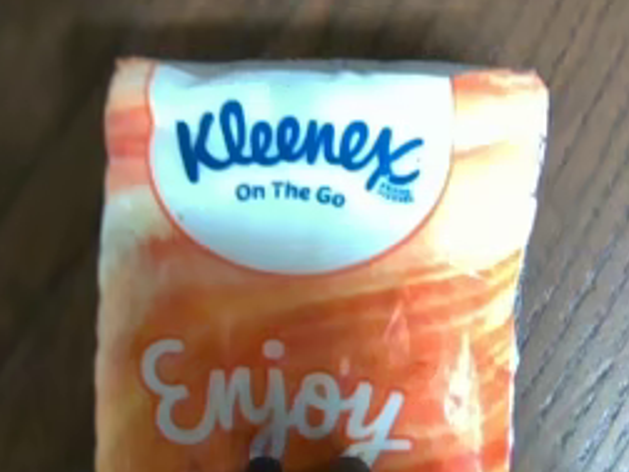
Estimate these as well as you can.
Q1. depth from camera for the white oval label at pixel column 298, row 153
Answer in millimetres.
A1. Approximately 91 mm.

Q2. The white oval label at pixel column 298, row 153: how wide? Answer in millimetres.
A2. Approximately 23 mm.

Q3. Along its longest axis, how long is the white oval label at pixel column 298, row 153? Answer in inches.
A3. Approximately 1.3 in.

